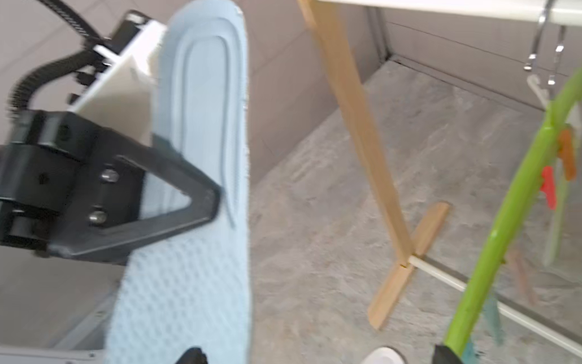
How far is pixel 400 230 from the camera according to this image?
54.4 centimetres

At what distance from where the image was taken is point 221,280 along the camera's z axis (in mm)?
191

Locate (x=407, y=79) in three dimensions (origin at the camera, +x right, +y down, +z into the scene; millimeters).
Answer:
(276, -225, 862)

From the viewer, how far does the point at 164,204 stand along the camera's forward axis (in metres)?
0.21

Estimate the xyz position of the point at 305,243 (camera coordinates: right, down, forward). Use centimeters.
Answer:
(2.9, 10.6, 72.6)

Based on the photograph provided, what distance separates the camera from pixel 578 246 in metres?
0.53

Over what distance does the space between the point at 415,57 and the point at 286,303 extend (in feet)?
2.00

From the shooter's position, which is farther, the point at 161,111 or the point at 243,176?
the point at 161,111

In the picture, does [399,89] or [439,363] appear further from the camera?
[399,89]

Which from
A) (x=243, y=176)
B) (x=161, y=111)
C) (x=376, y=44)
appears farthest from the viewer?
(x=376, y=44)

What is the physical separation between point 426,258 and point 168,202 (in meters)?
0.50

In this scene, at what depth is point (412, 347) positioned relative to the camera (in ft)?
1.82

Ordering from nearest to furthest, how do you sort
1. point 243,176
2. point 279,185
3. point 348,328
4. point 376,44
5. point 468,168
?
point 243,176, point 348,328, point 468,168, point 279,185, point 376,44

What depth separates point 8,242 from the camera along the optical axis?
0.21 meters

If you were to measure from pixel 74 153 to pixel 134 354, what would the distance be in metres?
0.10

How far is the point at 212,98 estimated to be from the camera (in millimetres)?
205

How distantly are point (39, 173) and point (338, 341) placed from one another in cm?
50.2

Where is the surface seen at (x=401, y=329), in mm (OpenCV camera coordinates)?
(165, 201, 574)

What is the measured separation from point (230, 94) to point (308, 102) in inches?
29.06

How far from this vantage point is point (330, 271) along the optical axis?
67.5 centimetres

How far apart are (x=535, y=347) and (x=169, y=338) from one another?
1.627 ft

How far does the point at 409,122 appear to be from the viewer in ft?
2.58

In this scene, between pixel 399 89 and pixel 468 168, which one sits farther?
pixel 399 89
